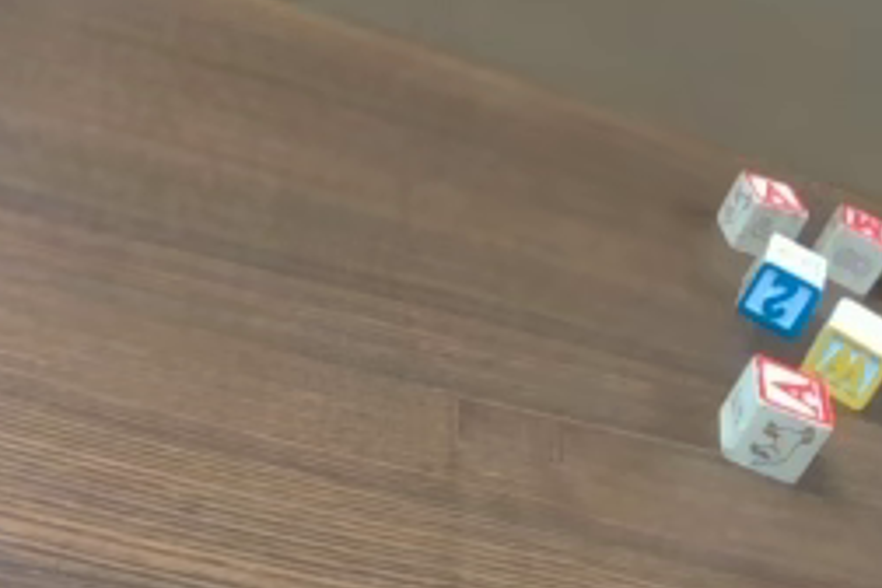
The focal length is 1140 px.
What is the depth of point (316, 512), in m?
0.320
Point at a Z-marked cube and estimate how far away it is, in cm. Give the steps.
Pixel: (775, 418)
Opposite edges: (724, 399), (825, 439)
Apparent size = √((825 - 724)² + (439 - 399)²) = 109 px
Real size ≈ 3.8 cm
Distance from the camera = focal length × real size / apparent size = 1140 × 3.8 / 109 = 39.7 cm
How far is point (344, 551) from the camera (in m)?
0.312
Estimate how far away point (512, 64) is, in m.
0.637
